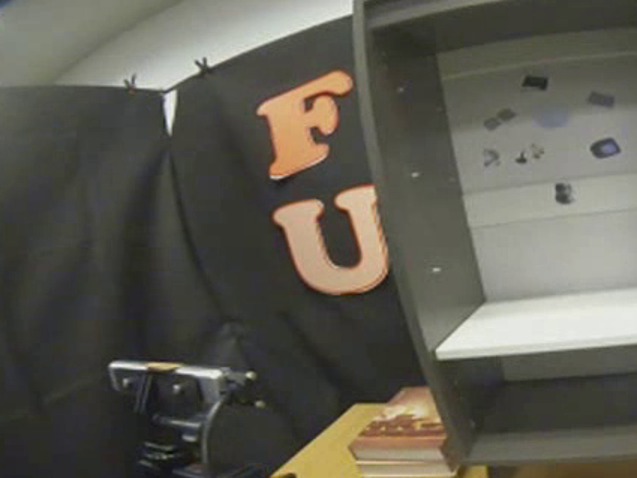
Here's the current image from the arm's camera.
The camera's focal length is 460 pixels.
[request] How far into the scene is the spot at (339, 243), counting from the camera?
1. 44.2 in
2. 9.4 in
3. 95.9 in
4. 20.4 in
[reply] 1. 44.2 in
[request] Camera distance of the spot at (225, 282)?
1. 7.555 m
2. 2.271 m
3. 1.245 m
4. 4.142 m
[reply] 3. 1.245 m
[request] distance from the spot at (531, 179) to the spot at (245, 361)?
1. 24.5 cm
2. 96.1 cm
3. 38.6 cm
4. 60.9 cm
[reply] 2. 96.1 cm
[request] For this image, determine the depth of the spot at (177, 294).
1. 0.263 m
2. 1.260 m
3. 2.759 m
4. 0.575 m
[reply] 2. 1.260 m
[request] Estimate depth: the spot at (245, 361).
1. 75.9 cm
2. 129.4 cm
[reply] 2. 129.4 cm
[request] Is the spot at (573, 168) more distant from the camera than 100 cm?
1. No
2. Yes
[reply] 1. No
